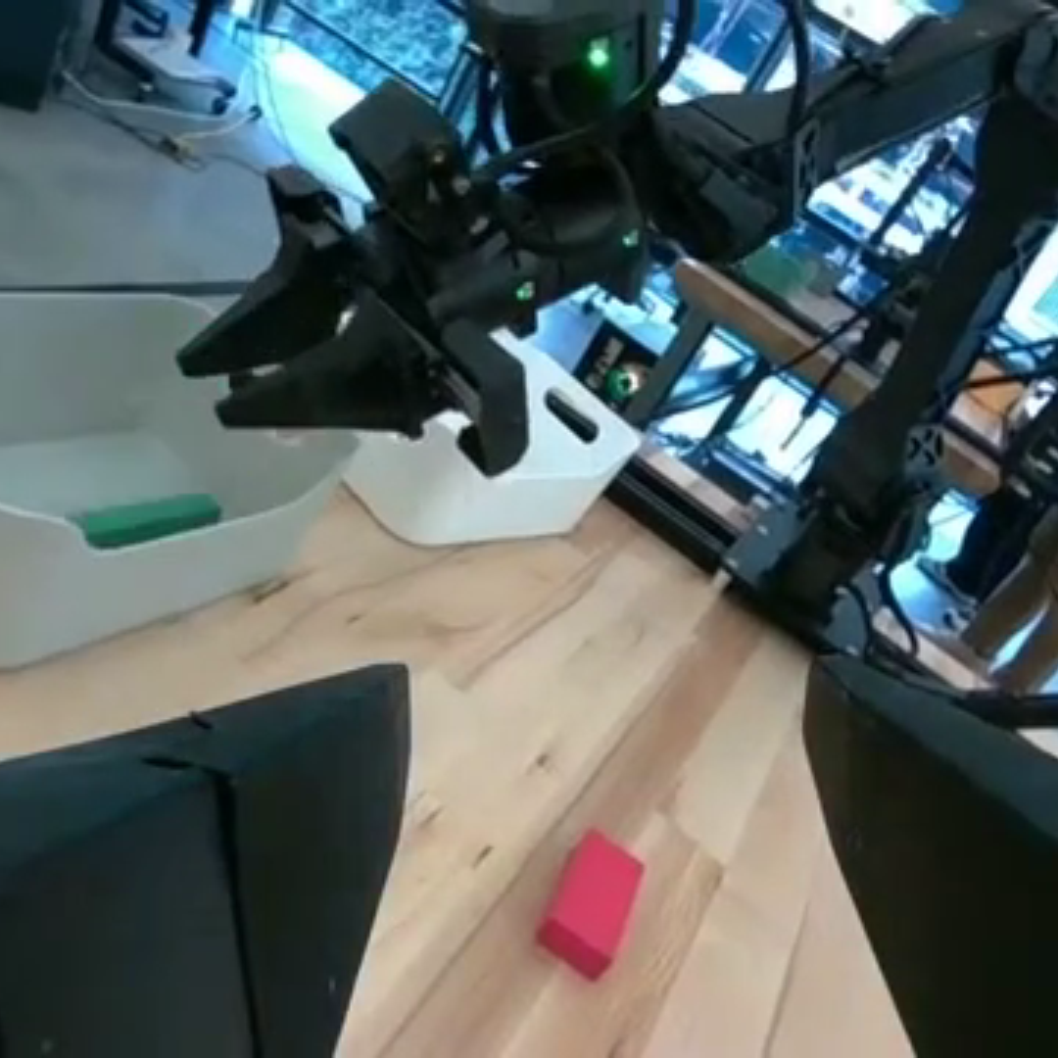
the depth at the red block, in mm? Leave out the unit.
380

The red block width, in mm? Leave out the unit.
32

